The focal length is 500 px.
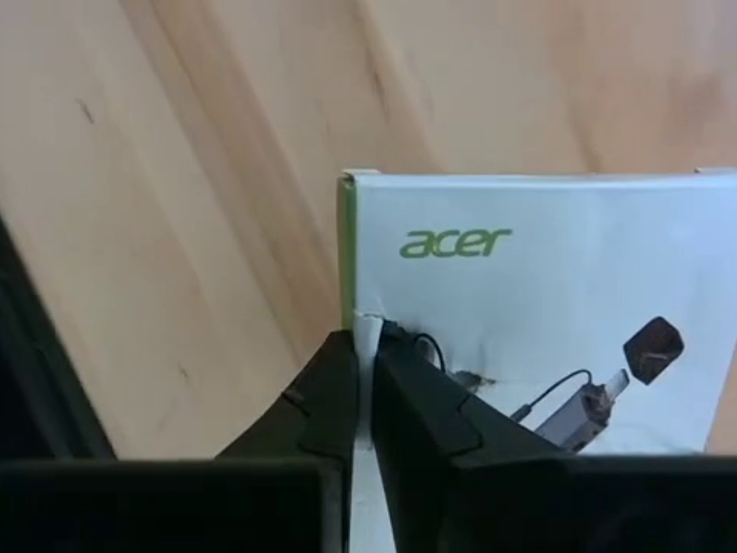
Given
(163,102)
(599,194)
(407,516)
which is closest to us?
(407,516)

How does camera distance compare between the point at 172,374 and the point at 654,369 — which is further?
the point at 172,374

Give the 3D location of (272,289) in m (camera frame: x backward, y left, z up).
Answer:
(-0.168, 0.033, -0.004)

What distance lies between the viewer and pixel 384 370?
0.09 meters

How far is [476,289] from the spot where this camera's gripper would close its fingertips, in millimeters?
27

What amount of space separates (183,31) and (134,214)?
0.206 feet

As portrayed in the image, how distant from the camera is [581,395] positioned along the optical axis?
0.400 feet

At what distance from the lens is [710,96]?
168 mm

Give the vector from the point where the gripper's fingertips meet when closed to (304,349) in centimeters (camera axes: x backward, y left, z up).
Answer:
(-6.0, 2.2, -0.7)

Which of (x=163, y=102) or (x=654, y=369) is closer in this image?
(x=654, y=369)

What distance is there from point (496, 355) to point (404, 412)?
0.04m

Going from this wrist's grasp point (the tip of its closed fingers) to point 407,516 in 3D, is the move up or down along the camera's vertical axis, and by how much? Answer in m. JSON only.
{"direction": "down", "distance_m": 0.020}

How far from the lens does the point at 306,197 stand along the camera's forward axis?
16.6cm

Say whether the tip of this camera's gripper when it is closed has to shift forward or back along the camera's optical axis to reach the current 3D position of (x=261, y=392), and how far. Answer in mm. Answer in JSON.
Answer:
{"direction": "forward", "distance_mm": 60}

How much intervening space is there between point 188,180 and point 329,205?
48 millimetres

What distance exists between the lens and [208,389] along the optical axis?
0.17 meters

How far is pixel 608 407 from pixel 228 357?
114mm

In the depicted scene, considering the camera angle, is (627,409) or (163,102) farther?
(163,102)

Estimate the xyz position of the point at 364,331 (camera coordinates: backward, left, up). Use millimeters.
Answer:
(-100, 1, -11)

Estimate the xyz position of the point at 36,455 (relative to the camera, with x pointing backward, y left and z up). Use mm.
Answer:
(-168, 119, -64)

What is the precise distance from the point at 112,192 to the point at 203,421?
85mm

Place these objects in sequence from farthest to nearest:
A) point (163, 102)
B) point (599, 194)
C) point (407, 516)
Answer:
point (163, 102), point (599, 194), point (407, 516)

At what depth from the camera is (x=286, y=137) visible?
6.44 inches

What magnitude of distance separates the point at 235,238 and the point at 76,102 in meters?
0.07

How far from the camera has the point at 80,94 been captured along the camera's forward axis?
159mm

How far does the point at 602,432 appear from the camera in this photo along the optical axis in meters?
0.13

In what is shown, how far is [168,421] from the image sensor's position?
0.17 meters
